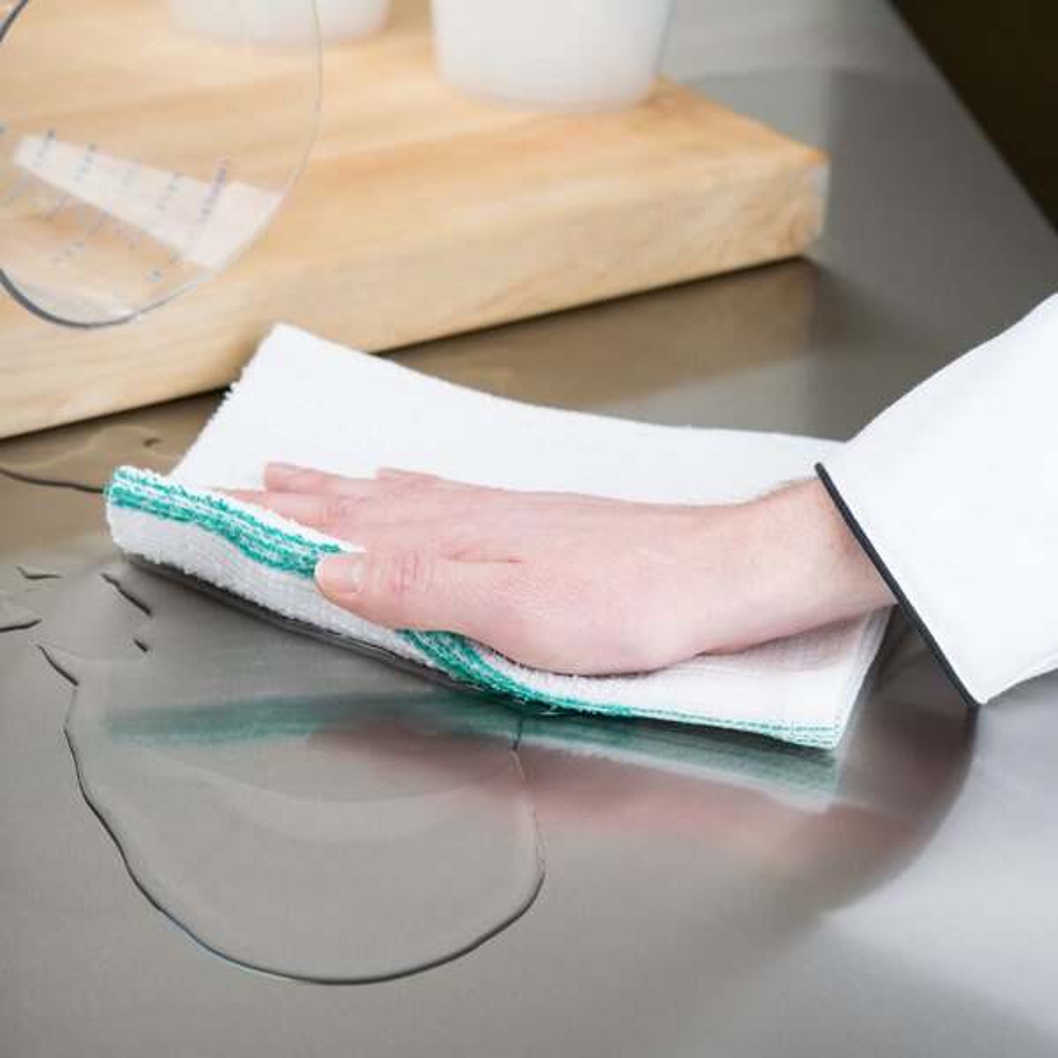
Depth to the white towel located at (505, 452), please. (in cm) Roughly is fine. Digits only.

72

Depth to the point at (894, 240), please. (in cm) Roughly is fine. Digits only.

90

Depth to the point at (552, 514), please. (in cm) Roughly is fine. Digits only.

65

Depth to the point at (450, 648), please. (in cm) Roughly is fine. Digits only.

61

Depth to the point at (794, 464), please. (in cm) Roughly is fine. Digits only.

71

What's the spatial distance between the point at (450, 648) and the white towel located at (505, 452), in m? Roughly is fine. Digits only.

0.13

